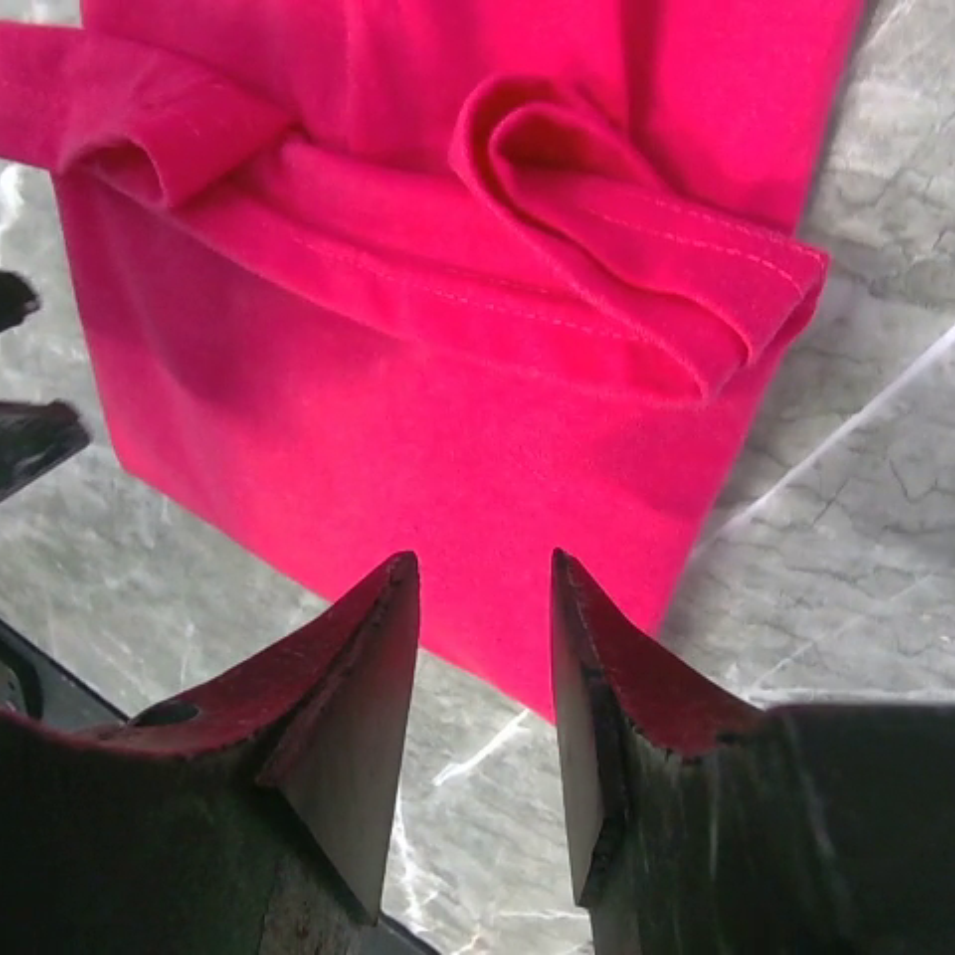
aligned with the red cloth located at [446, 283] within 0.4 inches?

no

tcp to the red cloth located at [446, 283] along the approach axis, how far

0.056 metres

